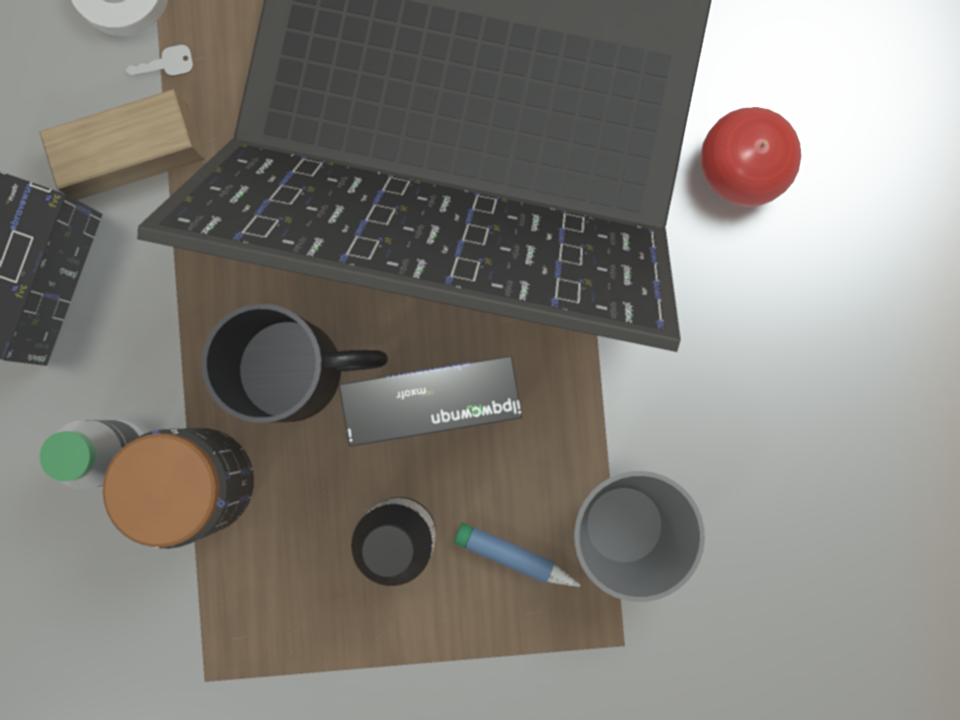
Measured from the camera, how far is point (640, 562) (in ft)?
2.662

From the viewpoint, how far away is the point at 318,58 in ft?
2.710

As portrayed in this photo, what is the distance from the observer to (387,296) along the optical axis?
83.1 centimetres

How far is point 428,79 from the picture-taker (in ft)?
2.708

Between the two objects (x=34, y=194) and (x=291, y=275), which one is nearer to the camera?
(x=34, y=194)

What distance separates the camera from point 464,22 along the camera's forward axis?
82.7 centimetres

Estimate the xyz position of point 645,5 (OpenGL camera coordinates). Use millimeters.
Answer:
(114, 244, -829)

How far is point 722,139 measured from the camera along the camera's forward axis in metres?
0.784

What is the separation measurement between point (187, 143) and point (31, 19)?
16.1 centimetres

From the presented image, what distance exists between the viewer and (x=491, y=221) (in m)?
0.768

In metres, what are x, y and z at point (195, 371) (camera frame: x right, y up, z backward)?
(-0.196, -0.008, -0.828)

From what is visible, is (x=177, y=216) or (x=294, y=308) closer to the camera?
(x=177, y=216)

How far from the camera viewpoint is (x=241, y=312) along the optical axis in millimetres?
722

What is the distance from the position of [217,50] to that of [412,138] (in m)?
0.152

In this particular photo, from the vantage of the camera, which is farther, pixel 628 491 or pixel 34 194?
pixel 628 491

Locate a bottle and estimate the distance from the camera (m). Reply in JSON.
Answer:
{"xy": [85, 451], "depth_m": 0.719}

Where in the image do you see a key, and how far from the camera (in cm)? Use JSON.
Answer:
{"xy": [167, 62], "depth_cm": 83.6}

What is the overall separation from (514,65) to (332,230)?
208mm

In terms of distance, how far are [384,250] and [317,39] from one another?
21.5cm
